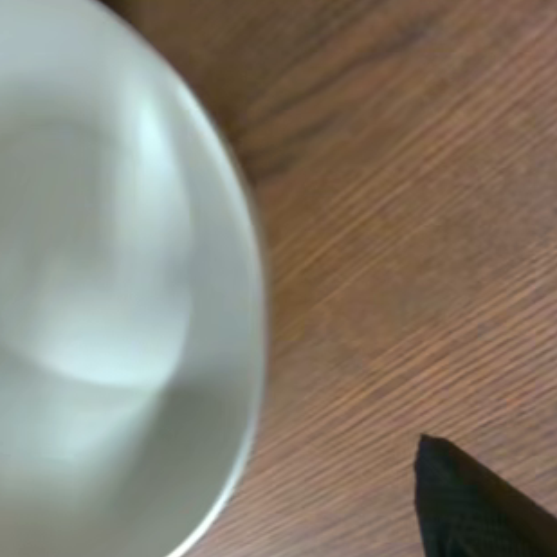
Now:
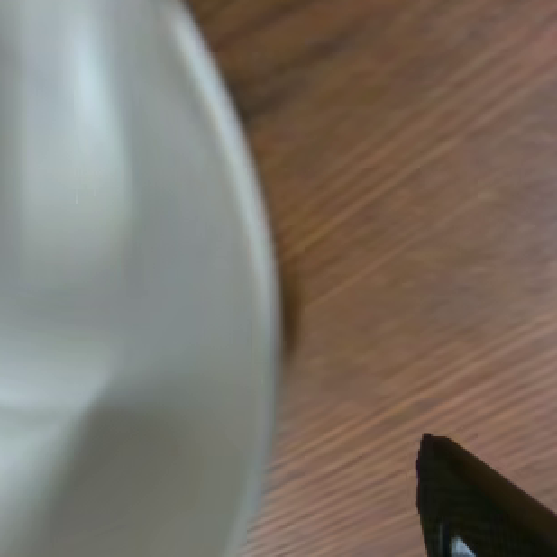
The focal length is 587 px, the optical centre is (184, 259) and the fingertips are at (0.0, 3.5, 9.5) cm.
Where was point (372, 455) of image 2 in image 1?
[369, 418]
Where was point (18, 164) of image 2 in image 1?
[111, 210]
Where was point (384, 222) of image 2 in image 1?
[365, 241]
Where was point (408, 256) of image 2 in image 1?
[382, 266]
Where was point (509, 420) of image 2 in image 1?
[466, 386]
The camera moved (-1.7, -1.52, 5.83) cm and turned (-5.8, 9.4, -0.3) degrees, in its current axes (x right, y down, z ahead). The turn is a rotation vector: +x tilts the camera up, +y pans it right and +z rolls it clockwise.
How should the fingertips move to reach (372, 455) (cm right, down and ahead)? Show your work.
Same point in image 1: (369, 418)
Lens distortion: small
With the camera's turn undone = (369, 418) rotated by (5.8, -9.4, 0.3) degrees = (264, 352)
Parallax in x = 264 − 372 = -108 px
Pixels from centre = 264 − 184 = 80 px
Depth = (focal length × move right − pixels from centre × move ahead) ÷ parallax = (587 × (-1.7) − 80 × 5.83) ÷ (-108) = (-997.9 − 466.4) ÷ (-108) = -1464.3 ÷ (-108) = 13.6 cm
Right of the camera = (x − centre x) × depth ÷ focal length = (372 − 184) × 13.6 ÷ 587 = 4.4 cm
Down from the camera = (y − centre y) × depth ÷ focal length = (455 − 259) × 13.6 ÷ 587 = 4.5 cm
Offset = (right, down, depth) − fingertips = (4.4, 4.5, 13.6) − (0.0, 3.5, 9.5) = (4.4, 1.0, 4.1) cm
Between the fingers? no
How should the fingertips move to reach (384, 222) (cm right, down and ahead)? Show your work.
Same point in image 1: (365, 241)
Lens distortion: small
With the camera's turn undone = (365, 241) rotated by (5.8, -9.4, 0.3) degrees = (265, 183)
Parallax in x = 265 − 384 = -119 px
Pixels from centre = 265 − 184 = 81 px
Depth = (focal length × move right − pixels from centre × move ahead) ÷ parallax = (587 × (-1.7) − 81 × 5.83) ÷ (-119) = (-997.9 − 472.23) ÷ (-119) = -1470.13 ÷ (-119) = 12.4 cm
Right of the camera = (x − centre x) × depth ÷ focal length = (384 − 184) × 12.4 ÷ 587 = 4.2 cm
Down from the camera = (y − centre y) × depth ÷ focal length = (222 − 259) × 12.4 ÷ 587 = -0.8 cm
Offset = (right, down, depth) − fingertips = (4.2, -0.8, 12.4) − (0.0, 3.5, 9.5) = (4.2, -4.3, 2.9) cm
Between the fingers? no
